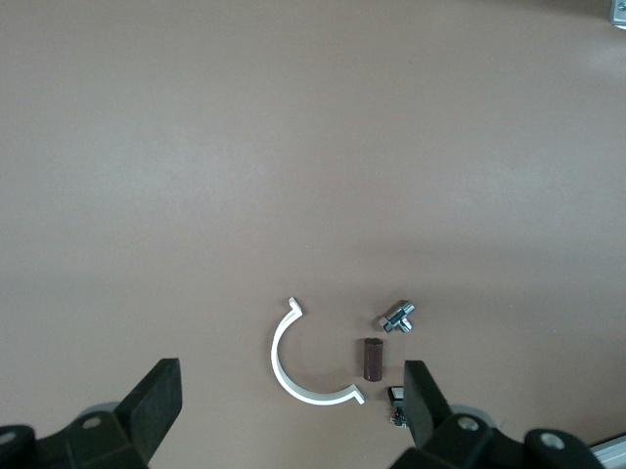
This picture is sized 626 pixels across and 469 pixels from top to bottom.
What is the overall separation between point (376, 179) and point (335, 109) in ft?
0.400

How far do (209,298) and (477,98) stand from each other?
517mm

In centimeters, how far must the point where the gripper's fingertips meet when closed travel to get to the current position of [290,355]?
45.8

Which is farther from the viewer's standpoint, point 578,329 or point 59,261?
point 578,329

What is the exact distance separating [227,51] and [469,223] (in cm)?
45.2

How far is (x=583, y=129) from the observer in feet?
1.927

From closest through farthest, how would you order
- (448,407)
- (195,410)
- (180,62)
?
1. (448,407)
2. (180,62)
3. (195,410)

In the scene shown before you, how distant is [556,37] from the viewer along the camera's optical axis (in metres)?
0.574

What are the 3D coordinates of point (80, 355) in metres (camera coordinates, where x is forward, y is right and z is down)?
(0.594, -0.372, 0.184)

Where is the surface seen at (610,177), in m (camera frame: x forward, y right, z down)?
(0.596, 0.467, -0.097)

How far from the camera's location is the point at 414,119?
0.578m

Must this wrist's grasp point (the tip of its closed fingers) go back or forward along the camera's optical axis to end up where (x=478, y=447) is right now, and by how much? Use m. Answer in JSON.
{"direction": "back", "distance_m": 0.069}

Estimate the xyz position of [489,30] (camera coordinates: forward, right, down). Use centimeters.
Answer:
(56.9, 26.3, -31.6)

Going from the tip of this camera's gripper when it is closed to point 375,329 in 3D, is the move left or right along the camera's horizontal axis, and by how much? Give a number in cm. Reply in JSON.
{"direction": "right", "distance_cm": 10.5}

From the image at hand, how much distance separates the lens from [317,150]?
57.7 cm

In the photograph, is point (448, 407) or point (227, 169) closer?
point (448, 407)

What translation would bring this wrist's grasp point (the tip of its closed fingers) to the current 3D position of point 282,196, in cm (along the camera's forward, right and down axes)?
(41.7, -4.2, -12.6)

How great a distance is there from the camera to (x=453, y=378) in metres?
0.617

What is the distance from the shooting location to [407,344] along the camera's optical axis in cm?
60.9

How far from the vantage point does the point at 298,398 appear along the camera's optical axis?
58.9 centimetres

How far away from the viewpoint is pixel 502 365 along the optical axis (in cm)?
61.8

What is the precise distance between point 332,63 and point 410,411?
538 mm

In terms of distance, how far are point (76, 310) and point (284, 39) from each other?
1.717ft

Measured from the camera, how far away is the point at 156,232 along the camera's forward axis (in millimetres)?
580

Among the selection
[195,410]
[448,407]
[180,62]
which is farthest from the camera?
[195,410]

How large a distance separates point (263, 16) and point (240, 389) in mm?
576
